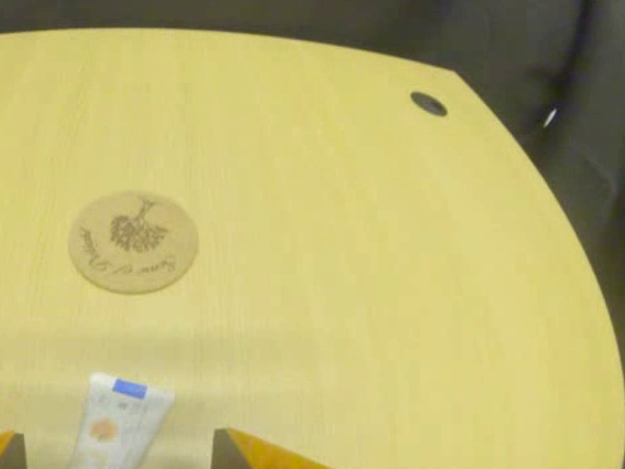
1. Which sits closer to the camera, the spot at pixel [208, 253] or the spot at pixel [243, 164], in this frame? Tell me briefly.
Closer: the spot at pixel [208, 253]
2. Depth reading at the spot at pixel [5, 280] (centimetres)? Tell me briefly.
23.0 cm.
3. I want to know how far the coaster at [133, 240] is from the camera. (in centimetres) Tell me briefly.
Looks like 28.7 cm.
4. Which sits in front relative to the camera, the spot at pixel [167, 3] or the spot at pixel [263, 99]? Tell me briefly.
The nearer one is the spot at pixel [263, 99].
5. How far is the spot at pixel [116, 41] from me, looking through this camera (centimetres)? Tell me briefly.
The depth is 49.4 cm.
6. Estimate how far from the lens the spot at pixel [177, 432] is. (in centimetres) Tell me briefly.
That's 21.3 cm.
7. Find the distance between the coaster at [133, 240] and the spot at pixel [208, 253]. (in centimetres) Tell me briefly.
Roughly 5.5 cm.
